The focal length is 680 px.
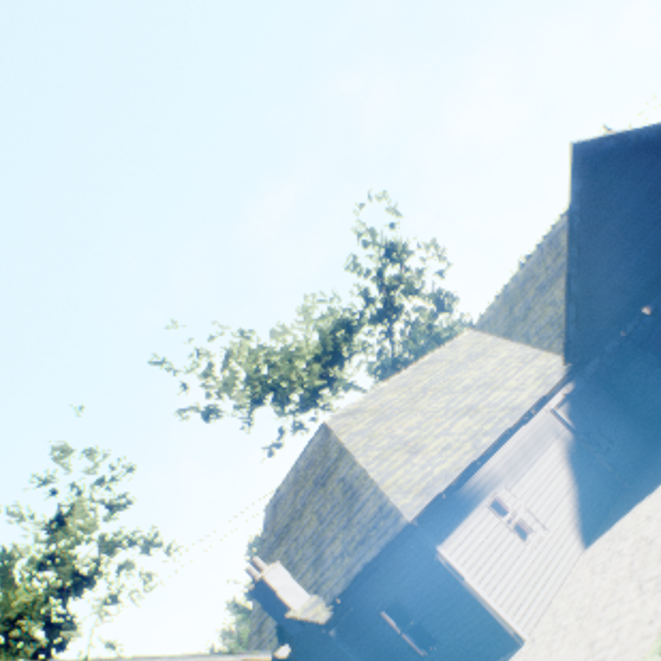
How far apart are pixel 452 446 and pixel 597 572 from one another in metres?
5.15

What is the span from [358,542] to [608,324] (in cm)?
1039

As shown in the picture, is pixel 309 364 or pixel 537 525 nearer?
pixel 537 525

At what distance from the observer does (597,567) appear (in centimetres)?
1305

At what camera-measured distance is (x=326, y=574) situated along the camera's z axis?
1705 cm

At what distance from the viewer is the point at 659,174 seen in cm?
1815

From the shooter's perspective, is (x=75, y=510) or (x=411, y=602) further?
(x=75, y=510)

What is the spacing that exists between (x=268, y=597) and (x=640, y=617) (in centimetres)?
1051

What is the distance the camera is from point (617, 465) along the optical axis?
18343 millimetres

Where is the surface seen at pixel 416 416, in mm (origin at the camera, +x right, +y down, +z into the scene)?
(2625, 2576, 20051)

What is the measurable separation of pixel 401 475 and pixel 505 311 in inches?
504

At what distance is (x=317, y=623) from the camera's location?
51.7 feet

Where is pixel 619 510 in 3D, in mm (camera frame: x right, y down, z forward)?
(7342, 4515, 15981)

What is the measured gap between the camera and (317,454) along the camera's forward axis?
70.6ft

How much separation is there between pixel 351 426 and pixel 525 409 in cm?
544

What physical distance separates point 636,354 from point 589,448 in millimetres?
3676

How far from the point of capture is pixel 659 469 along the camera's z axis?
16035 millimetres

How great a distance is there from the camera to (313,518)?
64.5 feet

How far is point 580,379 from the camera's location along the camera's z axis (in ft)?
61.7

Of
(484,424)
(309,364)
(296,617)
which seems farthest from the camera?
(309,364)

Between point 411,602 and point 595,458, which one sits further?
point 595,458

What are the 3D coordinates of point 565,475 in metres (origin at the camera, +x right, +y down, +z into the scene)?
(6.27, 3.83, 17.06)

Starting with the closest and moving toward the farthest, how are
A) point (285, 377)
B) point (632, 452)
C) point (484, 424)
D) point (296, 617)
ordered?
1. point (296, 617)
2. point (484, 424)
3. point (632, 452)
4. point (285, 377)
